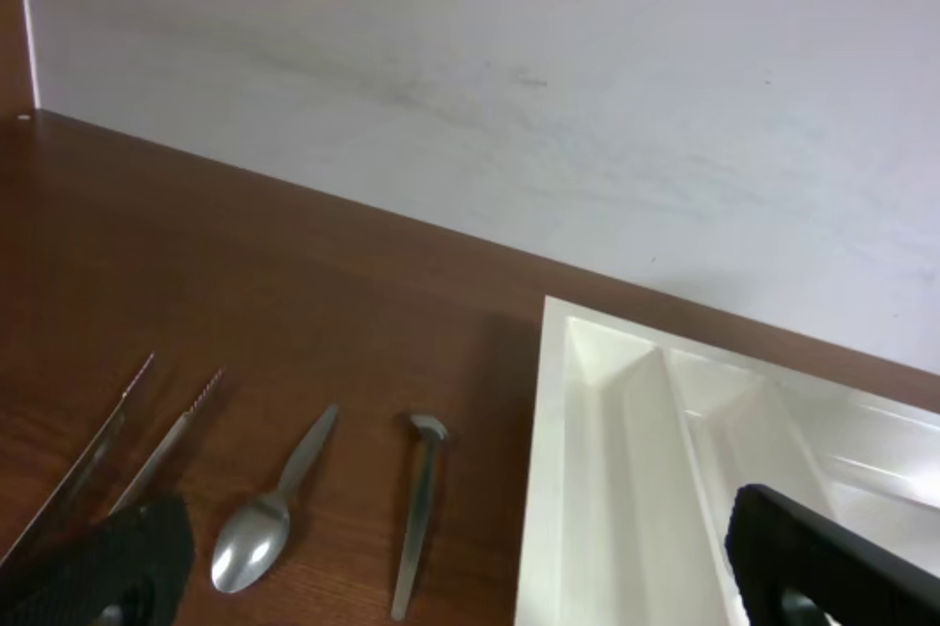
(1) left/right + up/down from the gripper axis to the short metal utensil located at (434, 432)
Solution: Move 1.9 cm left and 14.6 cm down.
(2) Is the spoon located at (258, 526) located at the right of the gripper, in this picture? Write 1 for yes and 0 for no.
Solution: 0
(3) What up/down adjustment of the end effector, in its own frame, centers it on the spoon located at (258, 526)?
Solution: The gripper should go 12.7 cm down.
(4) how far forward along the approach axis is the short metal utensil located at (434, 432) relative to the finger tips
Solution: Estimated 21.4 cm.
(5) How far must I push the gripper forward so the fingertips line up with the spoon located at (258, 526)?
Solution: 11.9 cm.
